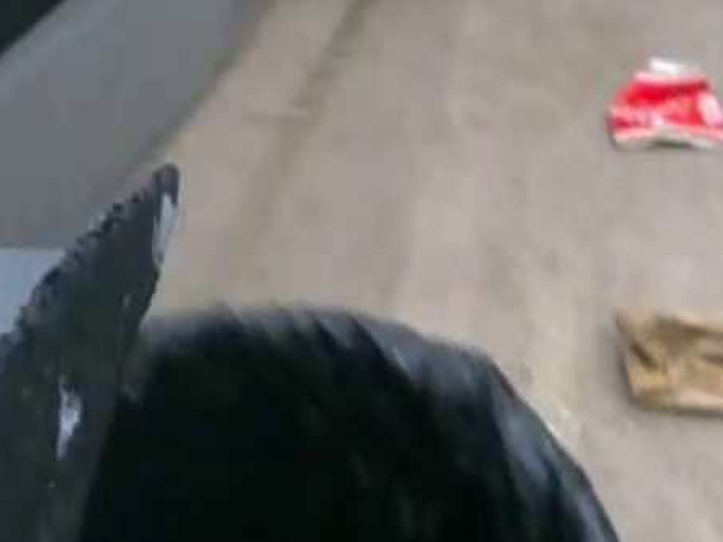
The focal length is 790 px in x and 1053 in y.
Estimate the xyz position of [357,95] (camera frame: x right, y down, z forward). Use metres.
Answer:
(-0.004, -0.183, 1.091)

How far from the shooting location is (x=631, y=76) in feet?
3.739

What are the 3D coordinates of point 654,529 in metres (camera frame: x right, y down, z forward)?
(0.235, 0.155, 0.625)

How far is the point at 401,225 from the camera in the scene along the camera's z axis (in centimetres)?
89.6

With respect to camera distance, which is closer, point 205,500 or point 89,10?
point 205,500

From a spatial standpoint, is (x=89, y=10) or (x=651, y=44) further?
(x=651, y=44)

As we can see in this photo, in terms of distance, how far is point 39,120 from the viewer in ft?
2.491

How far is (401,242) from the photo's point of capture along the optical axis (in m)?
0.873

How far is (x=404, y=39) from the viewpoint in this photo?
1.211m

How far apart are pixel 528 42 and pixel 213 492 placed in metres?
0.959

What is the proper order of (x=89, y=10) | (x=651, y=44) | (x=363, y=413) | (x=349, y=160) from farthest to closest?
(x=651, y=44) > (x=349, y=160) > (x=89, y=10) > (x=363, y=413)

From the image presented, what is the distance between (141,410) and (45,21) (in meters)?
0.504

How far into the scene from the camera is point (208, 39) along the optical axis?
42.04 inches

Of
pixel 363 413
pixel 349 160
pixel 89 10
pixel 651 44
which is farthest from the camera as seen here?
pixel 651 44

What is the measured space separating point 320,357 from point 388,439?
40mm

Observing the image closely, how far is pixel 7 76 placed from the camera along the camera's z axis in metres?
0.707

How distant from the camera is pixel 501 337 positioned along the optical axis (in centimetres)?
77.3

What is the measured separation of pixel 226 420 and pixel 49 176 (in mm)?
503

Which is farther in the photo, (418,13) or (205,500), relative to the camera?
(418,13)

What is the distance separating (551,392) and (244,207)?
1.269 ft

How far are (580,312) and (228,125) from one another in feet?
1.616

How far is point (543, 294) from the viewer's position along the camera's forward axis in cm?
81.4

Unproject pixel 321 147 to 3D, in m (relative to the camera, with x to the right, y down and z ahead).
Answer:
(-0.048, -0.118, 0.999)
